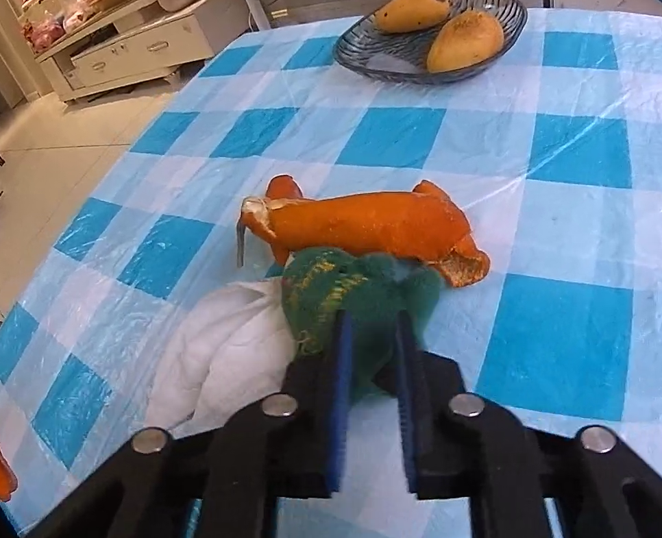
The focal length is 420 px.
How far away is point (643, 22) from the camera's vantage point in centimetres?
22.7

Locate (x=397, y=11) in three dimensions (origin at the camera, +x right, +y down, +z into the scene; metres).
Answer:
(0.052, -0.210, 0.298)

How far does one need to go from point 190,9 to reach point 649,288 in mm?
1607

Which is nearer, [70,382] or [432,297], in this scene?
[432,297]

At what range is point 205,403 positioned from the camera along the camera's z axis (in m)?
0.15

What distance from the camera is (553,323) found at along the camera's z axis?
145 mm

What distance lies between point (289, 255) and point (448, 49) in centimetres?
17.5

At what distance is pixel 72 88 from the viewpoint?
6.732 ft

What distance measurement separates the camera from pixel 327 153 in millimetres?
253

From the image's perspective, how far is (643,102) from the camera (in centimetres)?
18.7

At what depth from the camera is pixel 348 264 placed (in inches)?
5.71

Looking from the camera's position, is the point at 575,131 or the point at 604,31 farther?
the point at 604,31

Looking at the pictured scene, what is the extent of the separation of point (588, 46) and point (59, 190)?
187.3 cm

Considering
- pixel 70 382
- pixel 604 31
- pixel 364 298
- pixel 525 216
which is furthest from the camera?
pixel 604 31

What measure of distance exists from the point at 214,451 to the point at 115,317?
0.633ft

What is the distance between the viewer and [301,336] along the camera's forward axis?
14.1cm

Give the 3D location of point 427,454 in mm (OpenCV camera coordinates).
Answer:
(17, 35, 72)

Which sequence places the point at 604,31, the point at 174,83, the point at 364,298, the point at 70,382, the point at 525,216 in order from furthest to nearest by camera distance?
the point at 174,83 → the point at 604,31 → the point at 70,382 → the point at 525,216 → the point at 364,298

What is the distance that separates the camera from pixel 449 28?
9.62 inches

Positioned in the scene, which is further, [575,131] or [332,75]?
[332,75]

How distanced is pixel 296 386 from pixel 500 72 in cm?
25.3

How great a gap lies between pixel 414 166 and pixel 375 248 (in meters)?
0.08

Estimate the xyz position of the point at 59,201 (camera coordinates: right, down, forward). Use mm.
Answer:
(-1115, -240, 1450)
